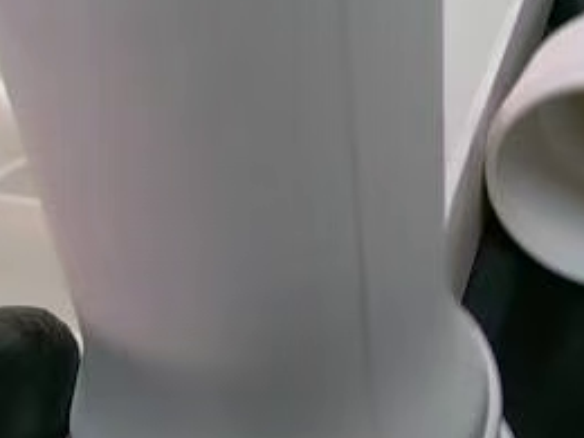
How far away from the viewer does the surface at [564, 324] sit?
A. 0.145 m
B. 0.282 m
A. 0.145 m
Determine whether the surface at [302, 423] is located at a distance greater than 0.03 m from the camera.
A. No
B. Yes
B. Yes
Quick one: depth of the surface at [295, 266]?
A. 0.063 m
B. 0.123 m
A. 0.063 m
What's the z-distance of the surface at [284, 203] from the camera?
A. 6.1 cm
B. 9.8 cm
A. 6.1 cm
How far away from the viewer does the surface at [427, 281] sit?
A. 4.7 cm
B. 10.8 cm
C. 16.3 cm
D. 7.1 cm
D. 7.1 cm
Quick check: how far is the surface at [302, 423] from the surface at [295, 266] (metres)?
0.013 m
